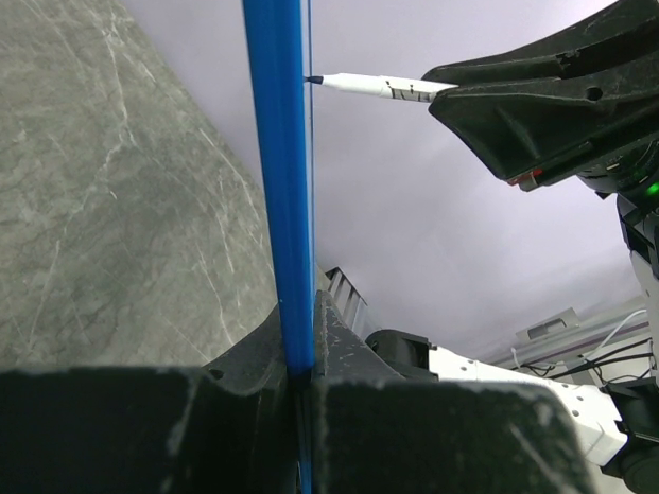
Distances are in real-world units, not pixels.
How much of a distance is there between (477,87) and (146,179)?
0.36 metres

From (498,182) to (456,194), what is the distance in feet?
0.20

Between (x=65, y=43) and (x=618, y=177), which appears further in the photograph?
(x=65, y=43)

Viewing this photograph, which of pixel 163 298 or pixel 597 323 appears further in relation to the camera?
pixel 597 323

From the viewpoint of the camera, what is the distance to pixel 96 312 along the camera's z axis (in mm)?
326

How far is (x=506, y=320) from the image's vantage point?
28.80 inches

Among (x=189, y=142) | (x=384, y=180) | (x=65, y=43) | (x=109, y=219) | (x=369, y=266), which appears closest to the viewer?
(x=109, y=219)

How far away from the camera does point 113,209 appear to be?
0.39 metres

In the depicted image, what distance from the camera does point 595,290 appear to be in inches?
26.66

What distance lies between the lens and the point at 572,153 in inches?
9.17

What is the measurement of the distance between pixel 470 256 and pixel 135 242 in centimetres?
50.9

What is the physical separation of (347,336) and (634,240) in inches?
13.26

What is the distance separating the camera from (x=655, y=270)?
31.7 centimetres

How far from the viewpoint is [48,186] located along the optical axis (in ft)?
1.13

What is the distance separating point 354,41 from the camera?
0.57 m

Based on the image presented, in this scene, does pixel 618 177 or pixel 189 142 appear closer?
pixel 618 177

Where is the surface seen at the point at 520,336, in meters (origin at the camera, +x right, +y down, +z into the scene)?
(0.341, 0.160, 0.738)

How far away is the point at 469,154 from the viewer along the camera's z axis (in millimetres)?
610

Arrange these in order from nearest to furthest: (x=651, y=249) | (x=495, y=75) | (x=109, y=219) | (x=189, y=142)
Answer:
(x=495, y=75), (x=651, y=249), (x=109, y=219), (x=189, y=142)

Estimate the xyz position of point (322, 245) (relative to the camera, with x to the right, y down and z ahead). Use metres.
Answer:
(-0.013, -0.003, 0.722)

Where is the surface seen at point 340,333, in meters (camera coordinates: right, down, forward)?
(0.003, 0.021, 0.102)

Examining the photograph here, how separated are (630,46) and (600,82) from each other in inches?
1.28

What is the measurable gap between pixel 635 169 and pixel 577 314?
507mm
